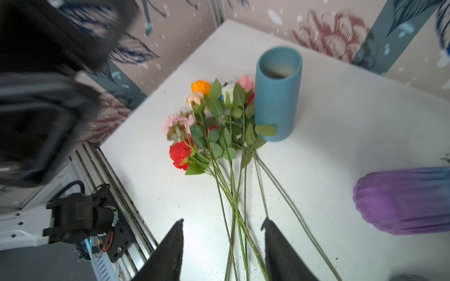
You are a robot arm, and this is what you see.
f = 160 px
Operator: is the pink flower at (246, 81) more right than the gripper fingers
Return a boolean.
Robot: True
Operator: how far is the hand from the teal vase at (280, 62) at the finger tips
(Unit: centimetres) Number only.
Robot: 28.1
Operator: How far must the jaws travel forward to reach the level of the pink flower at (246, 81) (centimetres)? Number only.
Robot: 39.1
